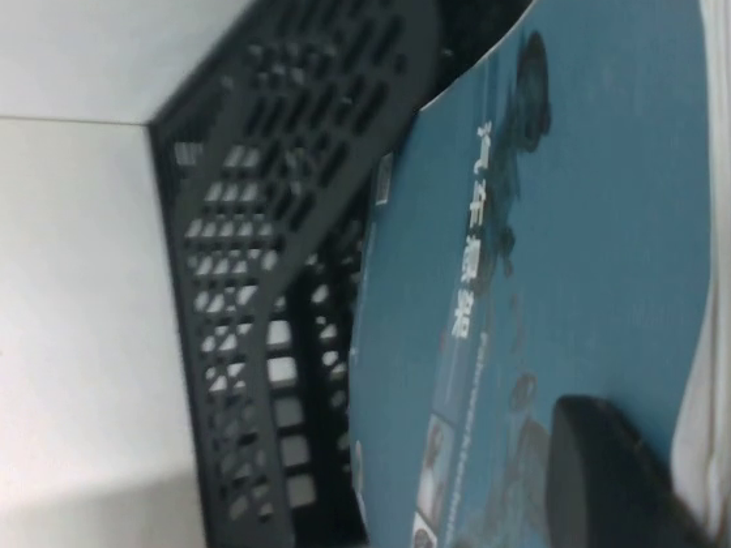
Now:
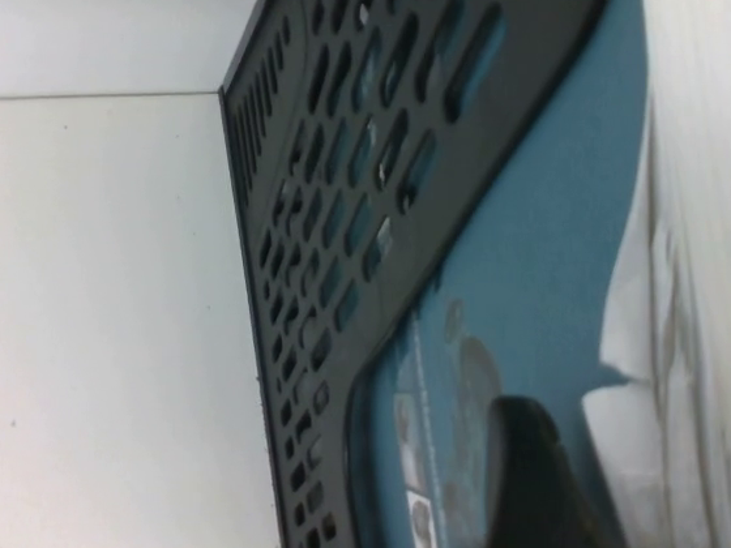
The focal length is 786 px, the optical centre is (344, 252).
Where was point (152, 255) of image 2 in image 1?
[89, 245]
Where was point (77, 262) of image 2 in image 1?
[32, 248]
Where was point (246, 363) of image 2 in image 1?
[159, 329]
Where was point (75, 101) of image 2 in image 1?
[30, 126]
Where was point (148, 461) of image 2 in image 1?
[86, 397]
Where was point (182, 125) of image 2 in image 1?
[111, 150]
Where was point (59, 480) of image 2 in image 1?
[19, 409]
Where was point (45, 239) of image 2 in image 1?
[7, 229]
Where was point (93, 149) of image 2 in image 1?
[44, 163]
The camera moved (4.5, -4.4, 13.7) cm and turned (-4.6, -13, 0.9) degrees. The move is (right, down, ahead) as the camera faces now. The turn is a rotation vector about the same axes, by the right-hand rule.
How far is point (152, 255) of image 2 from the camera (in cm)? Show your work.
Match in image 1: (89, 245)
Lens distortion: small
Corrected for the turn = (89, 245) rotated by (4.6, 13, -0.9) degrees = (275, 186)
Parallax in x = 275 - 152 = 123 px
Pixels from centre = 275 - 344 = -69 px
Depth = (focal length * move right - pixels from centre * move ahead) / parallax = (786 * 4.5 - (-69) * 13.7) / 123 = (3537 - (-945.3)) / 123 = 4482.3 / 123 = 36.4 cm
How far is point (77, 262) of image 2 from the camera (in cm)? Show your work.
Match in image 1: (32, 248)
Lens distortion: small
Corrected for the turn = (32, 248) rotated by (4.6, 13, -0.9) degrees = (223, 190)
Parallax in x = 223 - 77 = 146 px
Pixels from centre = 223 - 344 = -121 px
Depth = (focal length * move right - pixels from centre * move ahead) / parallax = (786 * 4.5 - (-121) * 13.7) / 146 = (3537 - (-1657.7)) / 146 = 5194.7 / 146 = 35.6 cm
